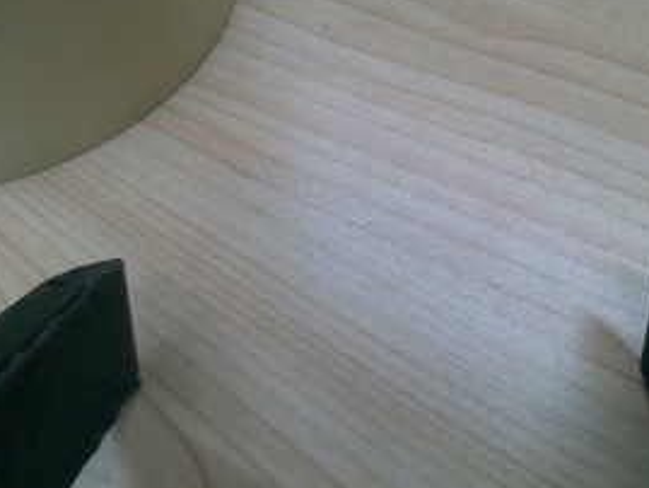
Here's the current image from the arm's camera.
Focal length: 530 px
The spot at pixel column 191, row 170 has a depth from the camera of 11.6 cm.
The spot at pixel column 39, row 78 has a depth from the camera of 10.0 cm.
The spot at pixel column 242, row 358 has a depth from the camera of 9.8 cm.
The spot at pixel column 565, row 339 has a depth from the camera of 9.7 cm.
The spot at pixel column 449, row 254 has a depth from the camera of 10.5 cm.
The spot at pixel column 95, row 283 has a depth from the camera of 7.4 cm.
